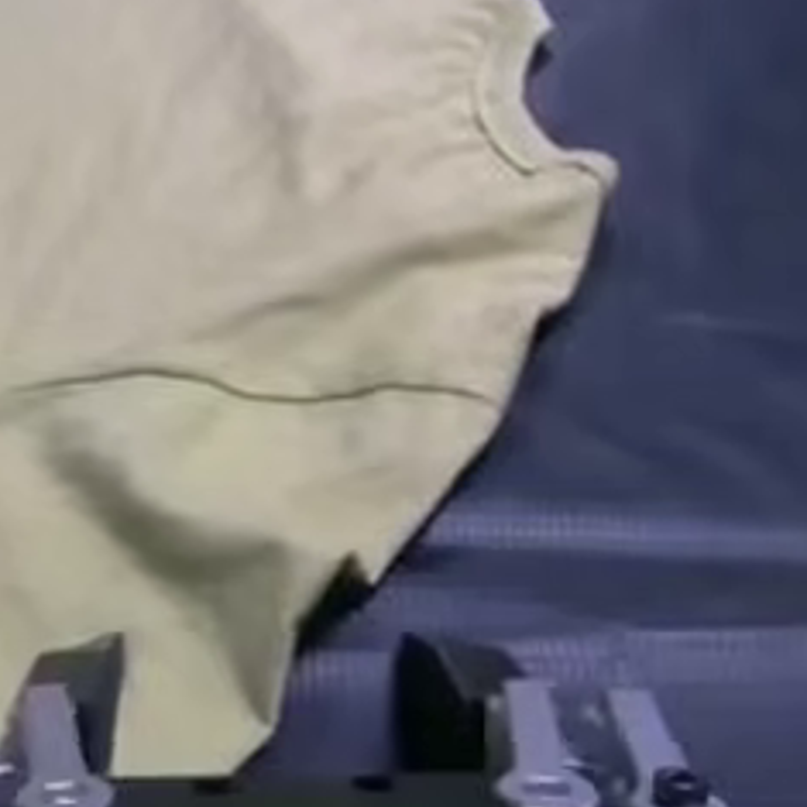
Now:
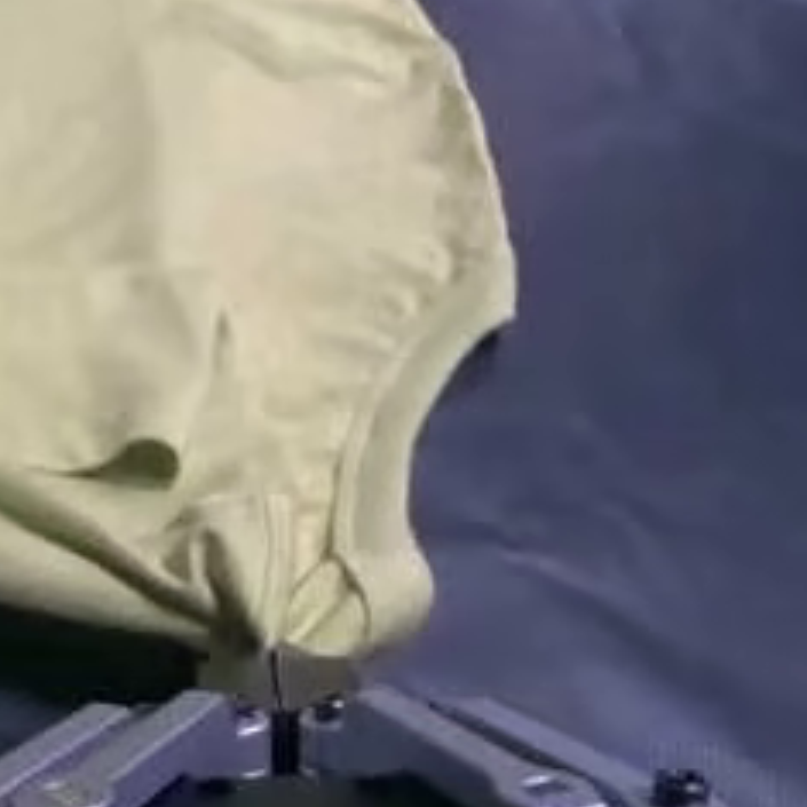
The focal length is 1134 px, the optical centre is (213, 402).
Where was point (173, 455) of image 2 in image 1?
moved
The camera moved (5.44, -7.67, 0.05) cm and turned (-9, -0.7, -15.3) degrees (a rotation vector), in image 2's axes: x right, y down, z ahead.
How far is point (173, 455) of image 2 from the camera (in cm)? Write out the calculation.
Same point in image 1: it moved, so can't triangulate
Depth ≈ 29.3 cm
